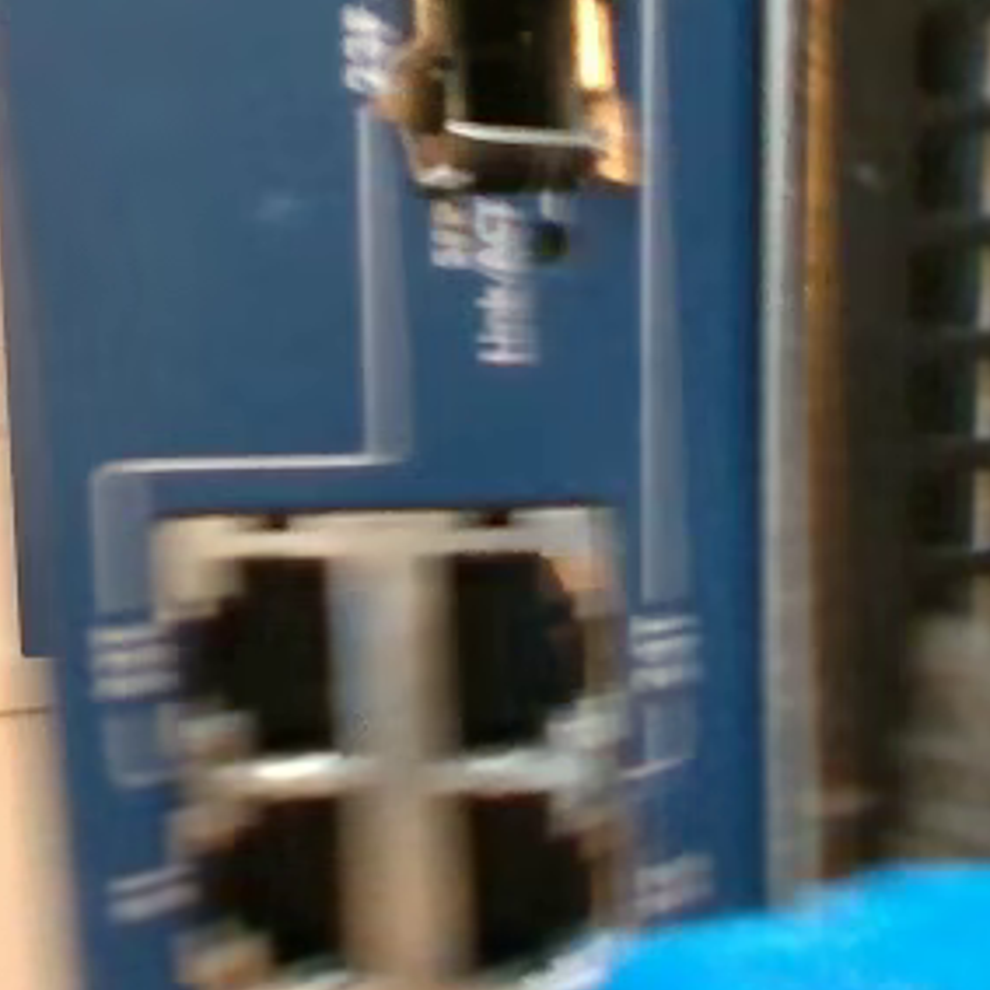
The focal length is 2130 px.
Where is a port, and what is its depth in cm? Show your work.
Location: (508, 99)
Opposite edges: (411, 39), (613, 29)
Apparent span = √((613 − 411)² + (39 − 29)²) = 202 px
Actual span ≈ 1.1 cm
Depth = focal length × actual span ÷ apparent span = 2130 × 1.1 ÷ 202 = 11.6 cm
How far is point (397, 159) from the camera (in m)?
0.119
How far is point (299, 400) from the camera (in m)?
0.123
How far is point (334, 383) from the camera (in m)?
0.122
